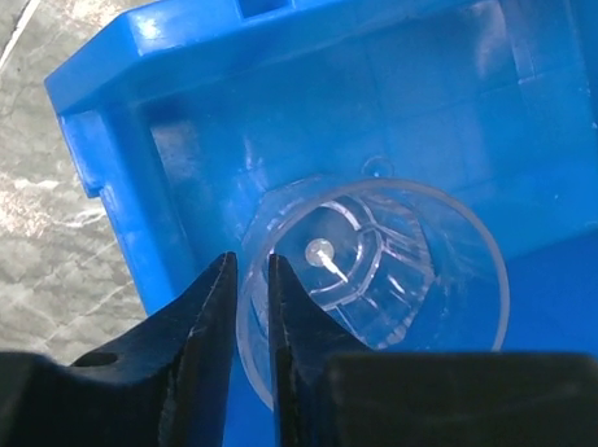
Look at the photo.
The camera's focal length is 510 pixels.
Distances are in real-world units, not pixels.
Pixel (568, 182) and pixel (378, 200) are 10 centimetres apart.
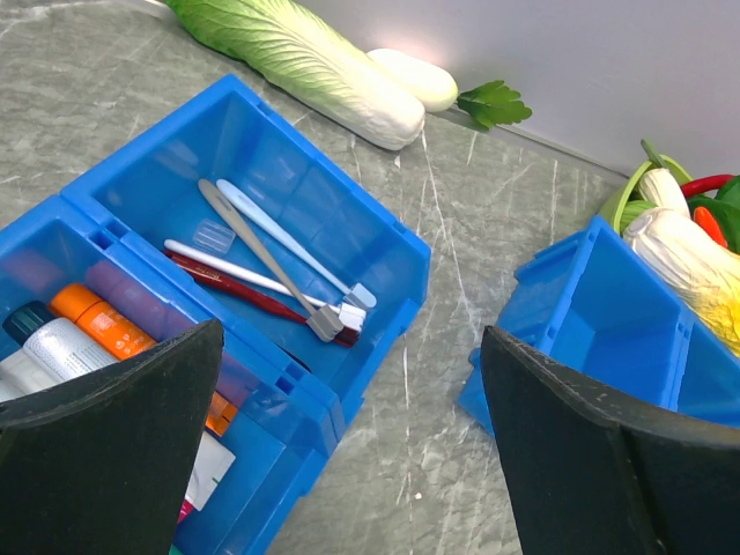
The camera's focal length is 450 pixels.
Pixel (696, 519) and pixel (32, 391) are 36 centimetres apart.
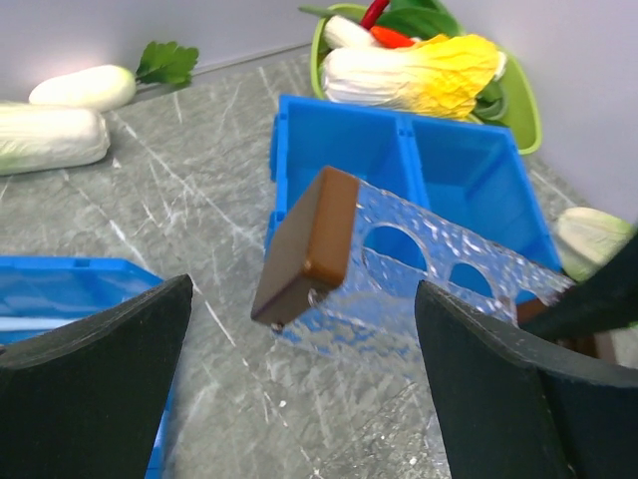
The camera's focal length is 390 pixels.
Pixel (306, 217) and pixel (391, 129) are 34 centimetres apart.
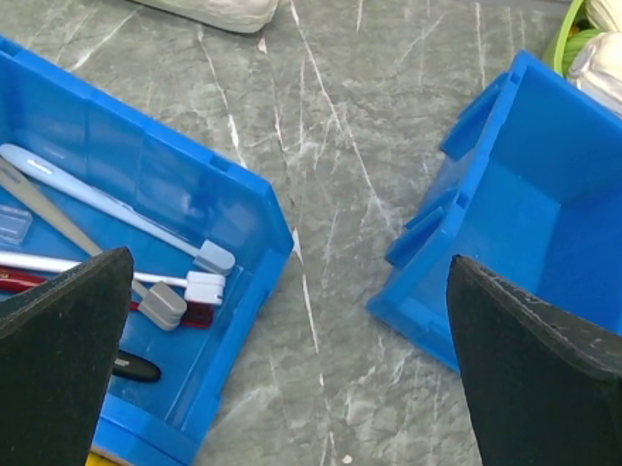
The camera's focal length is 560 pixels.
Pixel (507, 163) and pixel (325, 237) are 21 centimetres apart.
